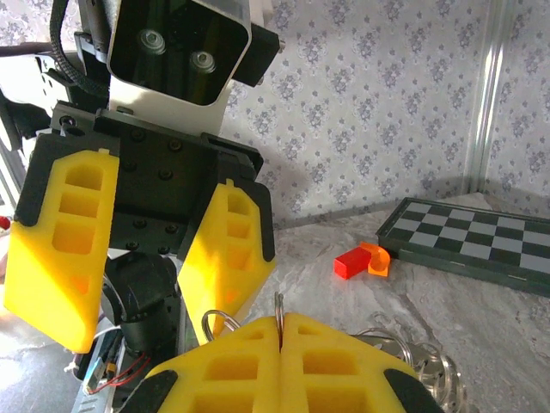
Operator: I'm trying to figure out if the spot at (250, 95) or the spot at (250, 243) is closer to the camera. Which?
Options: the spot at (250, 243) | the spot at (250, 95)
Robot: the spot at (250, 243)
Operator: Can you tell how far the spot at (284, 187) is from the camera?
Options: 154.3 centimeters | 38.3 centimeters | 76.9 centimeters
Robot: 76.9 centimeters
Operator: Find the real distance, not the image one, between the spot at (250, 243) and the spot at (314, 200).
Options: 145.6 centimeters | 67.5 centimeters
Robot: 67.5 centimeters
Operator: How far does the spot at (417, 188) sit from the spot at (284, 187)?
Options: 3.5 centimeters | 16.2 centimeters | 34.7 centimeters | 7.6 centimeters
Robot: 34.7 centimeters
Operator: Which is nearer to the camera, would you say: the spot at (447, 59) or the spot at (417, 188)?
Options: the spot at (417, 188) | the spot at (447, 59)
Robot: the spot at (447, 59)
